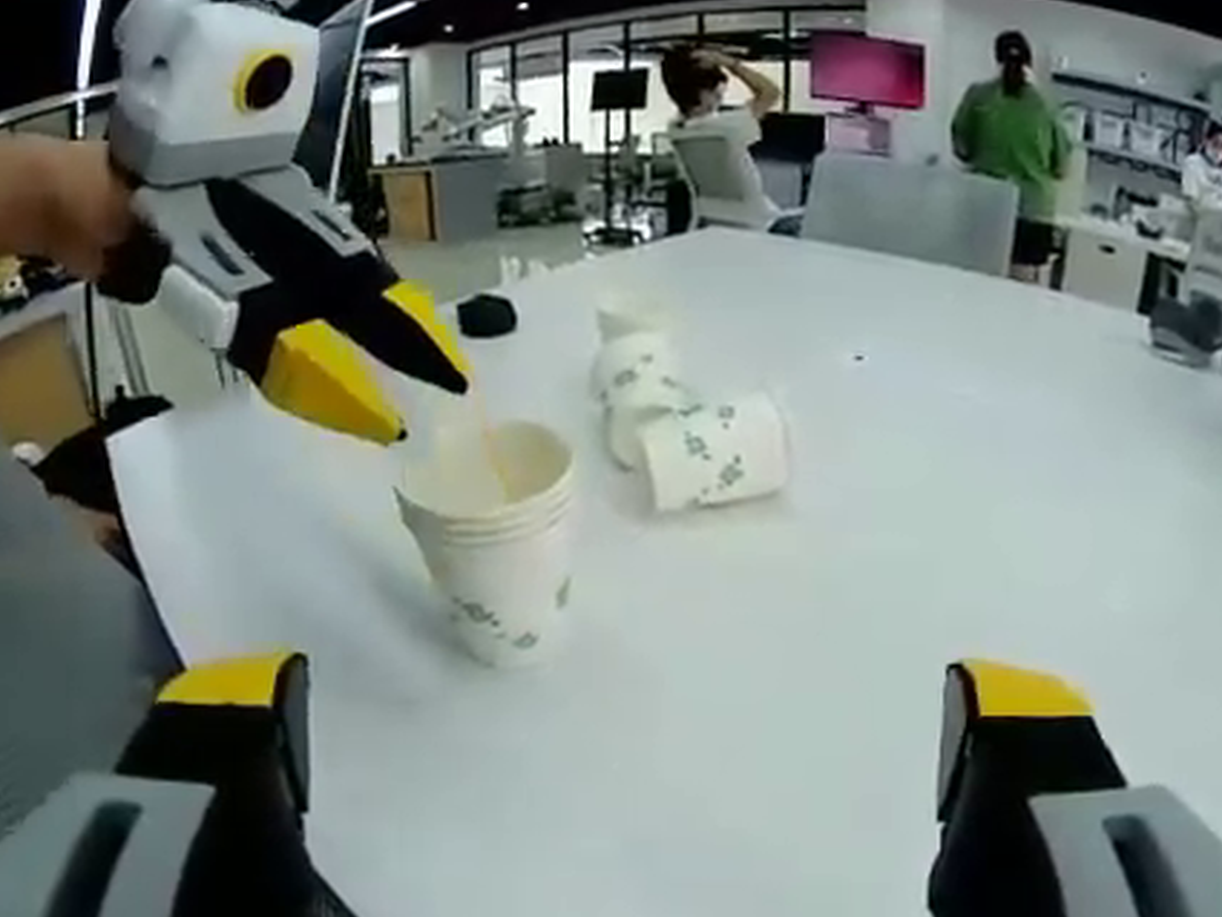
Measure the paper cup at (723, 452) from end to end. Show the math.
True size ≈ 8.3 cm
Edge pixels: (644, 468), (785, 440)
Apparent size = √((785 − 644)² + (468 − 440)²) = 144 px
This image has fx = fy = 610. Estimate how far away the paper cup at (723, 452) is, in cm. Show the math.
Distance from the camera = focal length × true size ÷ apparent size = 610 × 8.3 ÷ 144 = 35.2 cm
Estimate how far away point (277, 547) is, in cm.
32.3
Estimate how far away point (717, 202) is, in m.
2.333
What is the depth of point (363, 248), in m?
0.219
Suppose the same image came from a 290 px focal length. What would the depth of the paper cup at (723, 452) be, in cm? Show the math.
Distance from the camera = focal length × true size ÷ apparent size = 290 × 8.3 ÷ 144 = 16.7 cm
